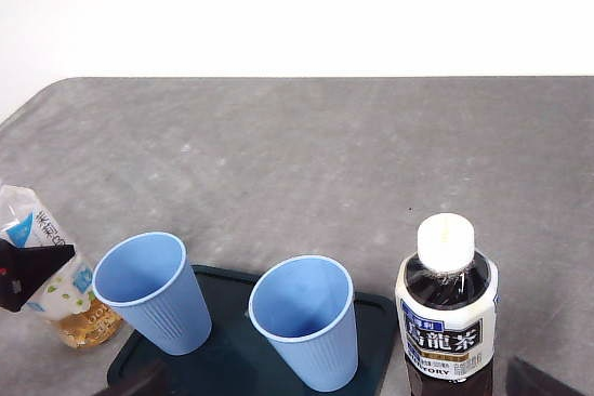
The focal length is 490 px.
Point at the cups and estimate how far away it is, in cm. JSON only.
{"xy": [156, 293], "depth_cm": 40.4}
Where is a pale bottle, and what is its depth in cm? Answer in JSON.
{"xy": [57, 293], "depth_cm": 44.7}
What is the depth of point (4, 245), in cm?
38.7
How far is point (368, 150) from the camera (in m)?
0.65
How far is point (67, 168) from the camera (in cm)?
73.6
